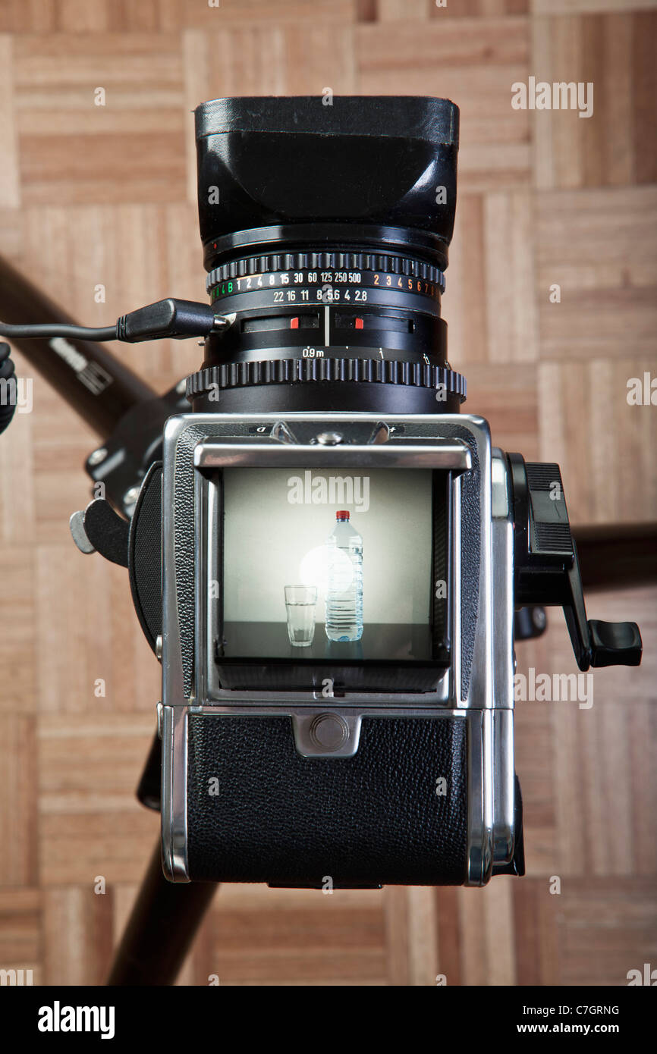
quick q: the camera lens under 22 cm from the cam?
[a] Yes [b] No
[b] No
Distance, the focusing ring at 326,372 to the camera lens at 327,253?
[a] 4 cm [b] 14 cm [c] 7 cm [d] 2 cm
[a] 4 cm
Compute the depth of the focusing ring in camera coordinates.
[a] 82 cm [b] 18 cm [c] 39 cm
[c] 39 cm
